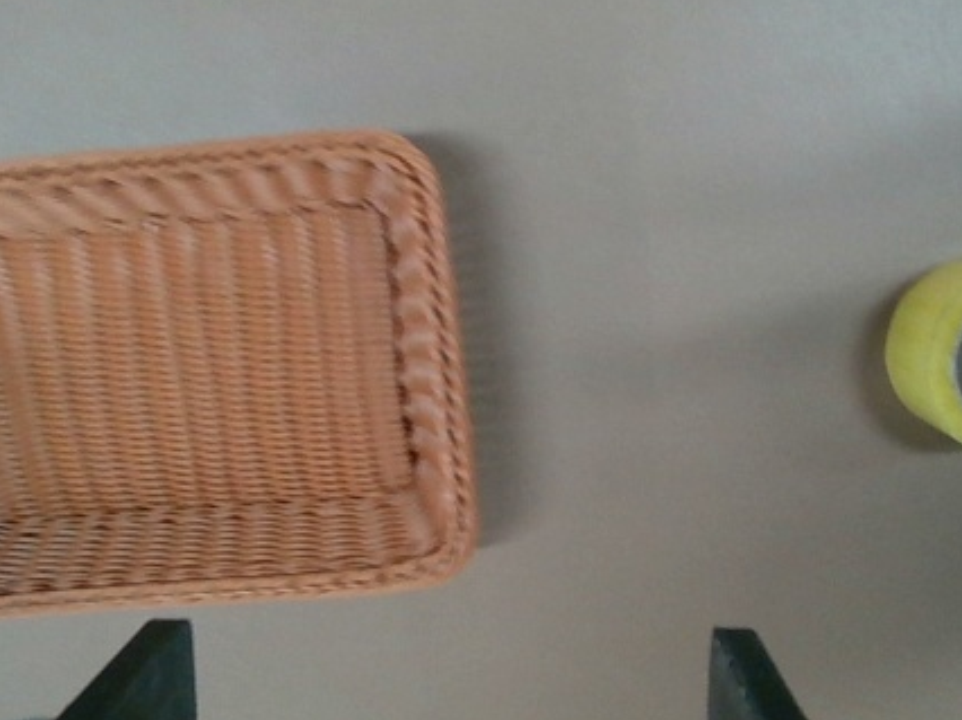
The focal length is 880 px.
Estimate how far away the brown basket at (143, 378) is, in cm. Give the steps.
True size: about 24.4 cm
Opposite edges: (111, 154), (152, 602)
Size in pixels = sqrt((152 - 111)^2 + (602 - 154)^2) = 450 px
Distance = focal length * true size / size in pixels = 880 * 24.4 / 450 = 47.7 cm
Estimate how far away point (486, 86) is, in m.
0.49
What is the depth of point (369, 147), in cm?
43.7
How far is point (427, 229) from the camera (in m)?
0.44
